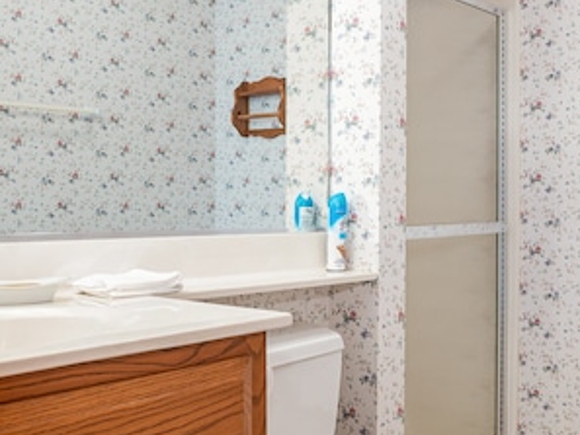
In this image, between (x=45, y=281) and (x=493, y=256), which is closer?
(x=45, y=281)

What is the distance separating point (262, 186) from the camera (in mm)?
2028

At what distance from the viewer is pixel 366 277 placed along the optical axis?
1.97 meters

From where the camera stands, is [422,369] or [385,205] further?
[422,369]

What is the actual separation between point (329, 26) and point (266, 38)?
8.9 inches

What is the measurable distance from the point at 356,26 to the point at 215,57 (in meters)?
0.44

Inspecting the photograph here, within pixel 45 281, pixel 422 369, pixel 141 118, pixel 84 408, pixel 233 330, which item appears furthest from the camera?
pixel 422 369

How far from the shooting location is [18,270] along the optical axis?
1484mm

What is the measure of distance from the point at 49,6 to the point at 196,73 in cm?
40

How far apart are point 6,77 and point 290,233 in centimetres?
85

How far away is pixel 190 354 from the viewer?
101 cm

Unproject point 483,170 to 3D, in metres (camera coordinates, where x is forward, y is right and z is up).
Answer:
(2.71, 0.76, 0.18)

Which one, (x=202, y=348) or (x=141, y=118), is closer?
(x=202, y=348)

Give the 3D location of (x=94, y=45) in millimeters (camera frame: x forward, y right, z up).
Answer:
(1673, -447, 397)

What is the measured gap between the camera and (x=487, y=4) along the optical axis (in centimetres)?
270

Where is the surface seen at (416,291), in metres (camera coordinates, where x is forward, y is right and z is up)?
(2.43, 0.44, -0.26)

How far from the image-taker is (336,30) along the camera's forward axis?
83.0 inches

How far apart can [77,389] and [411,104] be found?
5.71 feet

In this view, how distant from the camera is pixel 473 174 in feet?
8.71

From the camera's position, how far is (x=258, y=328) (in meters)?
1.09

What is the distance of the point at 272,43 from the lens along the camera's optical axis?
2028 mm

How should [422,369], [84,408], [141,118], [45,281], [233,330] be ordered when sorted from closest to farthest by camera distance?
[84,408]
[233,330]
[45,281]
[141,118]
[422,369]

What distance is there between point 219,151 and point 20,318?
837 millimetres
